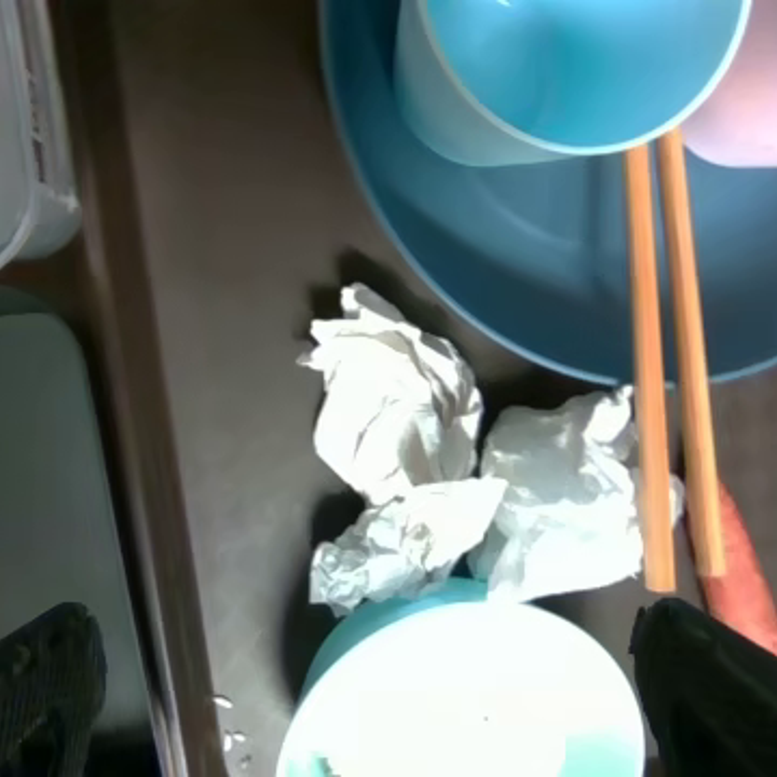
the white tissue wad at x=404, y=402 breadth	4.8 cm
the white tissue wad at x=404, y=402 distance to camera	22.0 cm
